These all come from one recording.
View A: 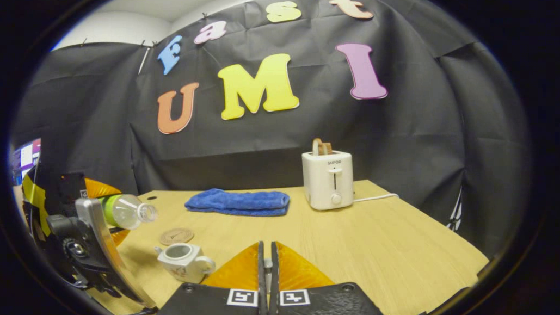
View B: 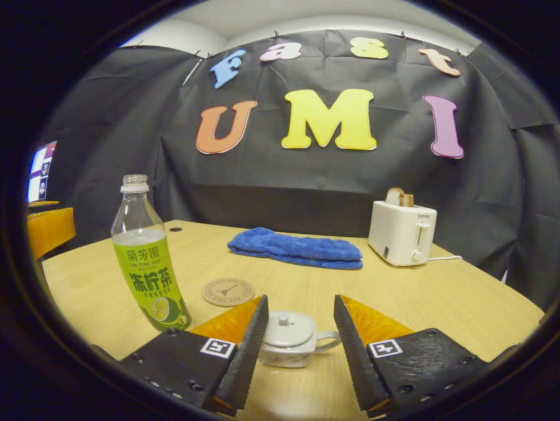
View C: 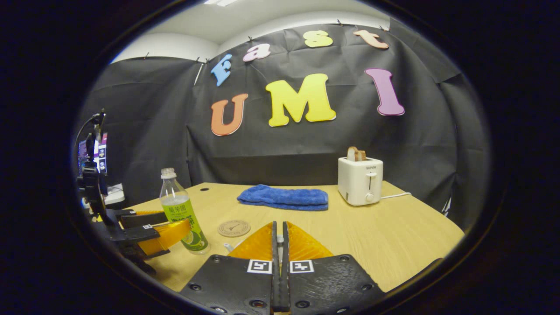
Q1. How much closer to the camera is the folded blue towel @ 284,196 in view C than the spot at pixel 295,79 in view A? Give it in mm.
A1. 194 millimetres

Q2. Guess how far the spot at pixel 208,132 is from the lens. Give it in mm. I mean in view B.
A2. Around 840 millimetres

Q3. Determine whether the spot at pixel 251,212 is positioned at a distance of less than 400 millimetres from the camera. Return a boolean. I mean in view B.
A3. False

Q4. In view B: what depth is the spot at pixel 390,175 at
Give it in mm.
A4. Around 566 millimetres

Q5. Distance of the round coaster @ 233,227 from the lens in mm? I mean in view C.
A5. Around 332 millimetres

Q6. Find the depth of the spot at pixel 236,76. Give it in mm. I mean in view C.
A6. Around 864 millimetres

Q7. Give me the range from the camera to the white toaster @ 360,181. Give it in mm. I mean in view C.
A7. Around 391 millimetres

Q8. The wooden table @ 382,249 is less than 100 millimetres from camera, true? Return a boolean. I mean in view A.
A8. False

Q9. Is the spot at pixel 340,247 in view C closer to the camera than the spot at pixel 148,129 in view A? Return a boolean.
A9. True

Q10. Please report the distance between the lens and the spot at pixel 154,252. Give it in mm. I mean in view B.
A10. Around 143 millimetres

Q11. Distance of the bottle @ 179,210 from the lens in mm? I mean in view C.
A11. Around 182 millimetres

